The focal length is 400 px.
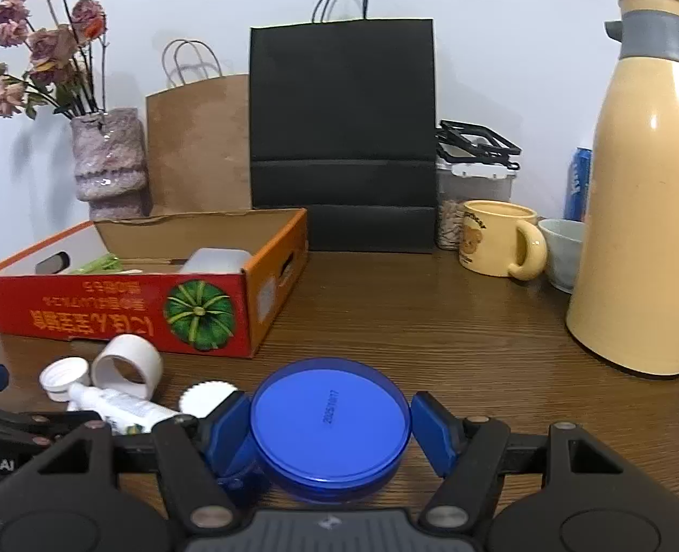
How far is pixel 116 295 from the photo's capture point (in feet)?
0.93

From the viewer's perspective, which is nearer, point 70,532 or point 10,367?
point 70,532

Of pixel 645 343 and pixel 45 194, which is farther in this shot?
pixel 45 194

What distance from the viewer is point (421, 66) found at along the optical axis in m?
0.46

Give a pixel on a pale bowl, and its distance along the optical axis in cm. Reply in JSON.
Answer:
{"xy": [562, 250], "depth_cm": 38.7}

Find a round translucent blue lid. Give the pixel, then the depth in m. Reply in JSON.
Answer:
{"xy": [330, 417], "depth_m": 0.136}

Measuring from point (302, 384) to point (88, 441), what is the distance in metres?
0.09

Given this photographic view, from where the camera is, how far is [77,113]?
543mm

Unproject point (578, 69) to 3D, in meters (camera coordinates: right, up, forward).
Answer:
(0.398, 0.354, 0.517)

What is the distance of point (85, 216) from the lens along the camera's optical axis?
721mm

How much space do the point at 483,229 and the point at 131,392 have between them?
1.300 ft

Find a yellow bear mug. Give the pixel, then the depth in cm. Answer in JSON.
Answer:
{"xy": [497, 239], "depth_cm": 44.1}

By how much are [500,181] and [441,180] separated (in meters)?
0.08

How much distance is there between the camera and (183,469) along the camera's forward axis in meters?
0.07

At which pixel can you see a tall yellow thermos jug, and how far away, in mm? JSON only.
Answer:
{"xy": [653, 239], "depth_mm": 225}

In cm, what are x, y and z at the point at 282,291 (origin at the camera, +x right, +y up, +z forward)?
(-5.4, -1.5, 37.7)

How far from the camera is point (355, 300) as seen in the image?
1.307 ft

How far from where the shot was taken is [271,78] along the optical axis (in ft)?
1.63

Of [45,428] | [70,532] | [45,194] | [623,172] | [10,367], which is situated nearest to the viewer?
[70,532]

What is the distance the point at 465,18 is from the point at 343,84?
0.25 m

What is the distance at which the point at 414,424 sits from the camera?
12.8 centimetres
